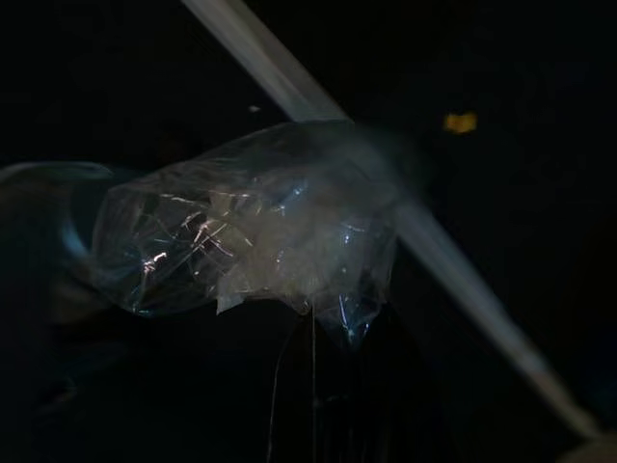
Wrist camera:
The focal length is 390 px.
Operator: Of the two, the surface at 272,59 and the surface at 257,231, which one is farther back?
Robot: the surface at 272,59
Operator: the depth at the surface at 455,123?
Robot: approximately 629 mm
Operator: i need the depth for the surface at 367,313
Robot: approximately 84 mm
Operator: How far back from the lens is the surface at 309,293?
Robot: approximately 88 mm
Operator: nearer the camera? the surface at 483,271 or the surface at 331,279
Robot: the surface at 331,279
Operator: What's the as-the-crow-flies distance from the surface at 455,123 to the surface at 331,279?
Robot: approximately 614 mm
